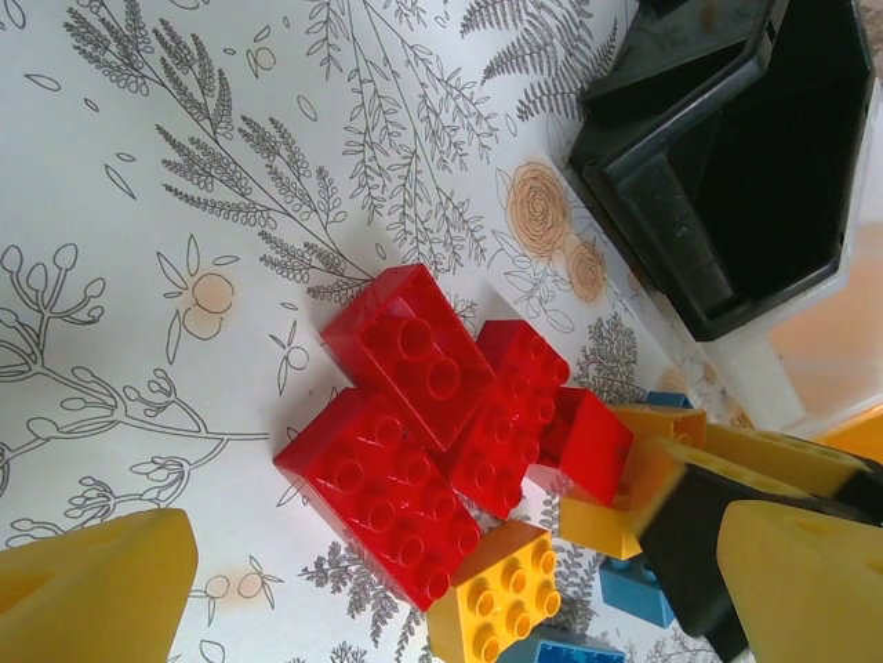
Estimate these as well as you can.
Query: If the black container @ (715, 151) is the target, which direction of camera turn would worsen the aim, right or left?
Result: left
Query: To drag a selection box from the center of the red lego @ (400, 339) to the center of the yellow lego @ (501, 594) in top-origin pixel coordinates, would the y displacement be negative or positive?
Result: positive
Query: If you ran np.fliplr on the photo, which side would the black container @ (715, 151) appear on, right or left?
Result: left
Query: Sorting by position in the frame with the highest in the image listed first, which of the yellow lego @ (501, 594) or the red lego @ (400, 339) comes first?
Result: the red lego
